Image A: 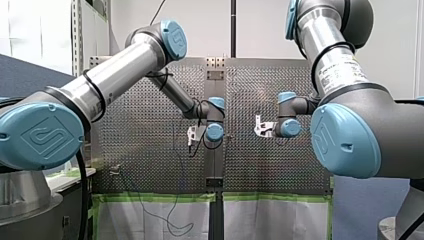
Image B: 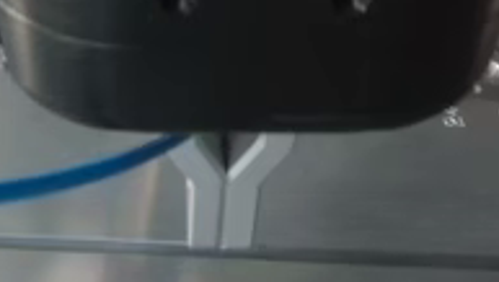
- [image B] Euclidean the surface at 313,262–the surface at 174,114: 10.8 cm
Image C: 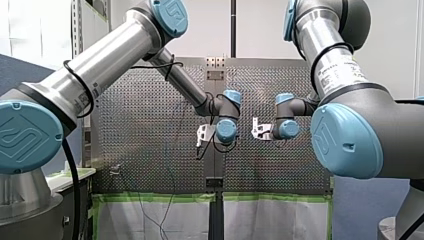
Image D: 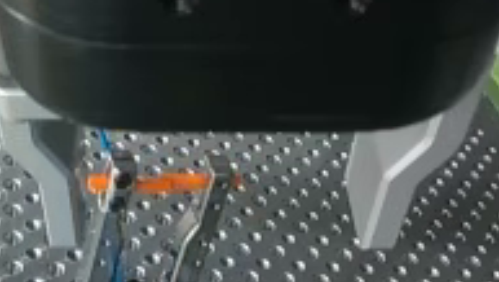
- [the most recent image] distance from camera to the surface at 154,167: 45.1 cm
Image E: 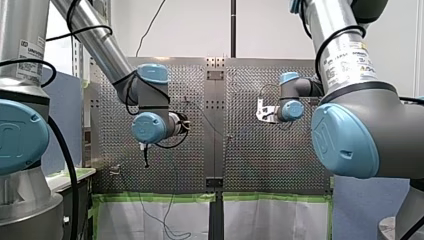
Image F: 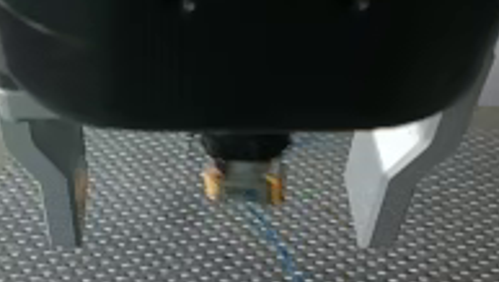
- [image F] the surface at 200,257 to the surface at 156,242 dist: 5.0 cm
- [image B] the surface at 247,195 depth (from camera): 16.9 cm
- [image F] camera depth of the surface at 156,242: 79.6 cm
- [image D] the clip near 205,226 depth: 19.9 cm
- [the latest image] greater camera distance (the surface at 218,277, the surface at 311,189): the surface at 311,189
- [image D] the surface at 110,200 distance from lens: 18.0 cm
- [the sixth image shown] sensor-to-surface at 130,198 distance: 85.2 cm
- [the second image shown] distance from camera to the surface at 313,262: 19.2 cm
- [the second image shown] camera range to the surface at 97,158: 20.1 cm
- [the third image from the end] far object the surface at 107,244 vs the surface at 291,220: the surface at 291,220
